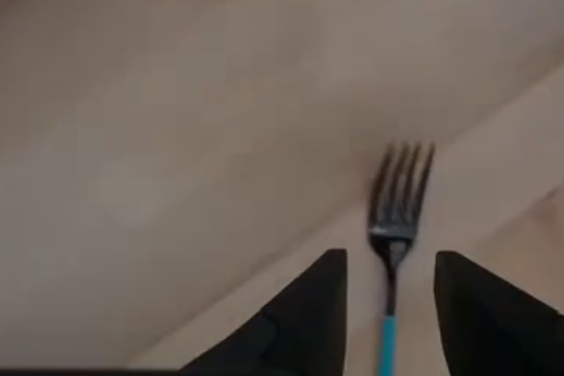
Prompt: How far is the fork located at (396,194) in front of your fingers, counting only the gripper's forward direction? Roughly is fine.
Response: 11 cm.

Prompt: Please check if the fingers are aligned to the fork located at (396,194) within 1 cm.
Response: Nope.

